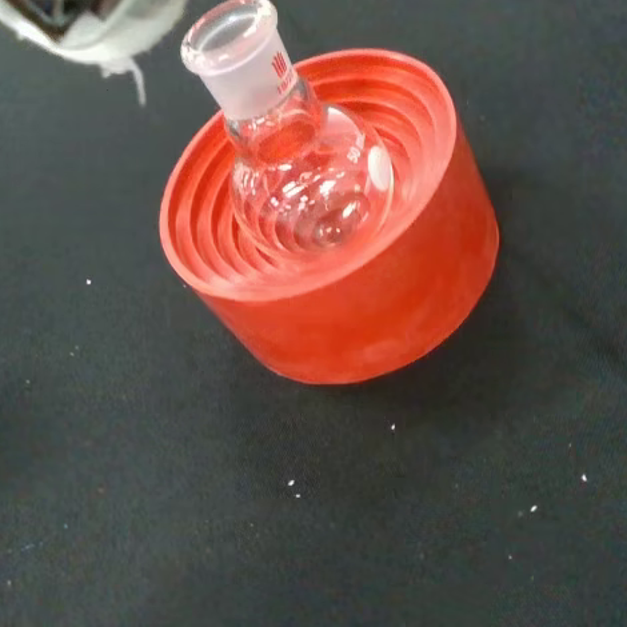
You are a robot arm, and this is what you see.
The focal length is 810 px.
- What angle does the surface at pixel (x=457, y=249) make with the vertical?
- Approximately 1 degree
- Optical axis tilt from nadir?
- Approximately 41 degrees
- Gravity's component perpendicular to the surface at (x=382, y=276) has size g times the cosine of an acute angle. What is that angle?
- Approximately 90 degrees
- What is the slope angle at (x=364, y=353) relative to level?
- Approximately 89 degrees
